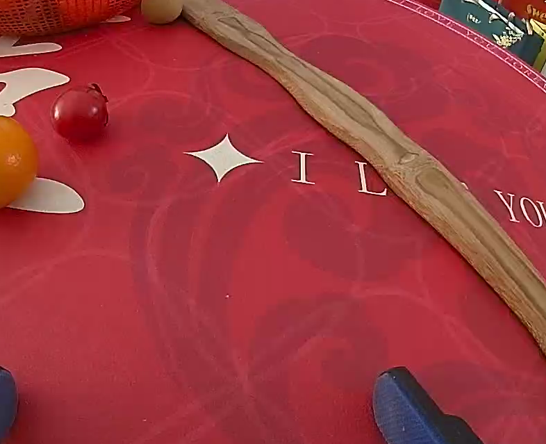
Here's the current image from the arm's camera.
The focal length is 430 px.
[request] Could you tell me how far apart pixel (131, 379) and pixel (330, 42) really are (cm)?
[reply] about 22.2 centimetres
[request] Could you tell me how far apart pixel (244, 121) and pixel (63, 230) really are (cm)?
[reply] about 9.0 centimetres
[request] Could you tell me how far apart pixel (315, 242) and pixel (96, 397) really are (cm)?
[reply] about 8.5 centimetres
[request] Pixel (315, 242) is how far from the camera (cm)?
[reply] about 14.6 centimetres
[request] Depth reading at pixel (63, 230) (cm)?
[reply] about 13.4 centimetres
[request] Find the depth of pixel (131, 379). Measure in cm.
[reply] about 10.6 centimetres
